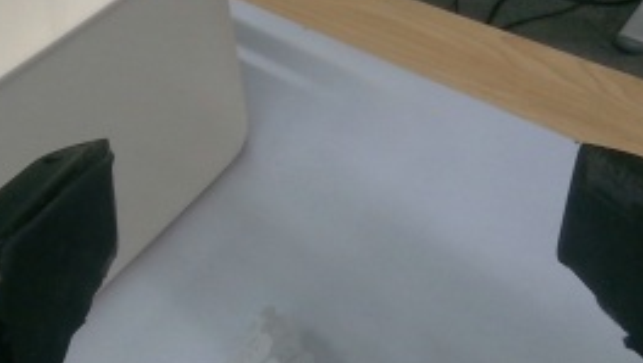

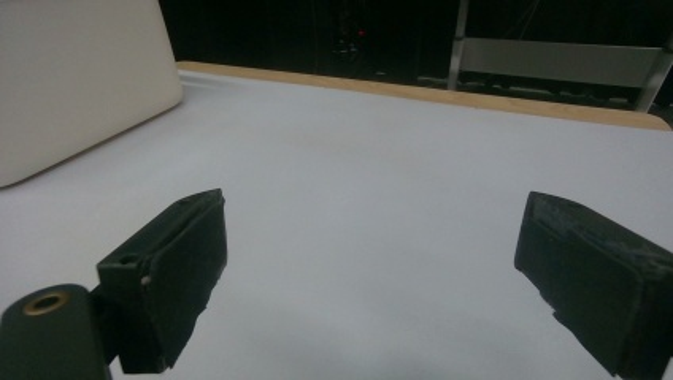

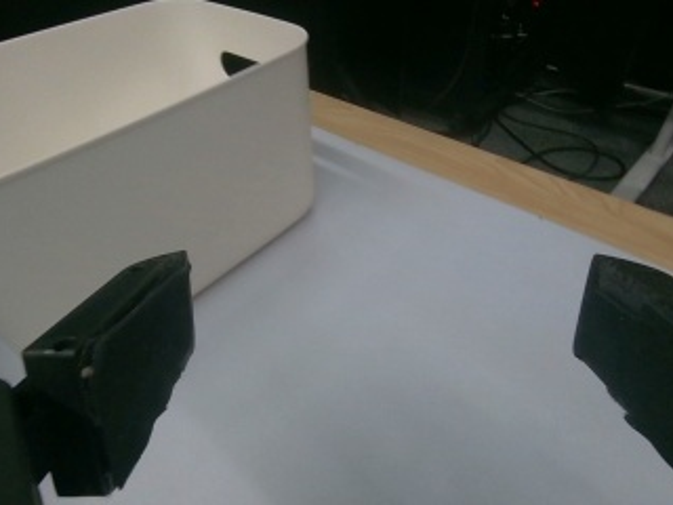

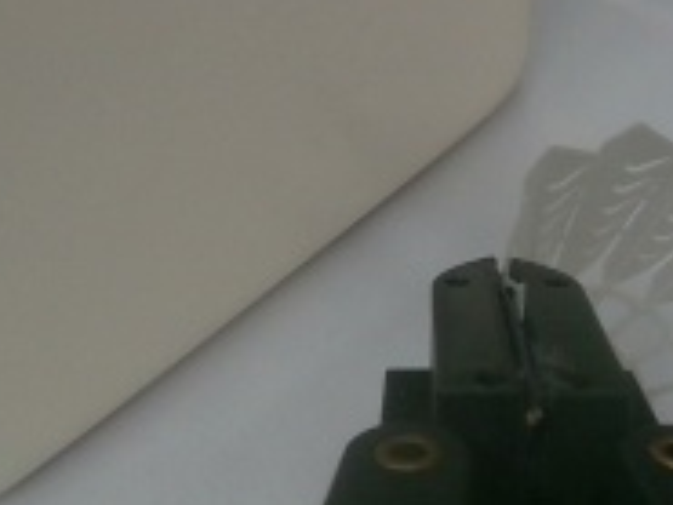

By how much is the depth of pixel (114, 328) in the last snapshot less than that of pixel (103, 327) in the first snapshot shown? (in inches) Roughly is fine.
2 inches
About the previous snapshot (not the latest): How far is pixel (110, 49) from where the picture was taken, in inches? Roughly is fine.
15 inches
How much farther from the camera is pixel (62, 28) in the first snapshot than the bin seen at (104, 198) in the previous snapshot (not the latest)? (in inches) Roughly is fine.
5 inches
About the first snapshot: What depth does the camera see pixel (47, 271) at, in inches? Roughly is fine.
3 inches
